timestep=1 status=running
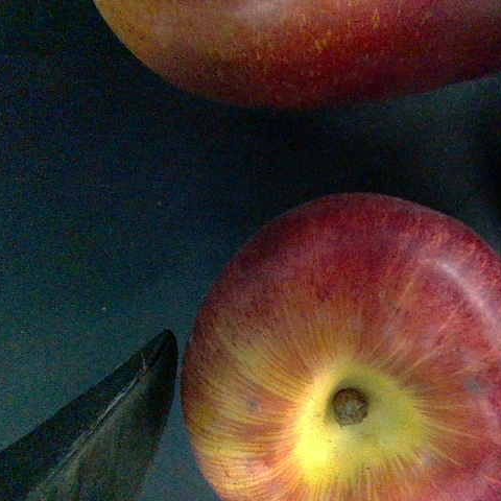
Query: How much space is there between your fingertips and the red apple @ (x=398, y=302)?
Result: ~4 cm.
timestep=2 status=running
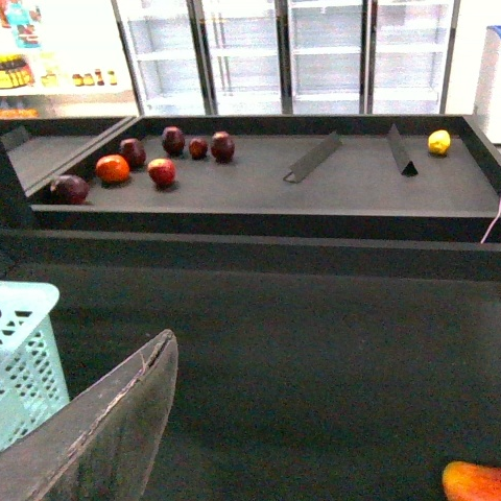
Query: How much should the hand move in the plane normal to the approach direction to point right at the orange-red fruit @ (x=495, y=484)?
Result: 18 cm right, 35 cm down.
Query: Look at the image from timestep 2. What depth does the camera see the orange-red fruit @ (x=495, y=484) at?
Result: ~43 cm.
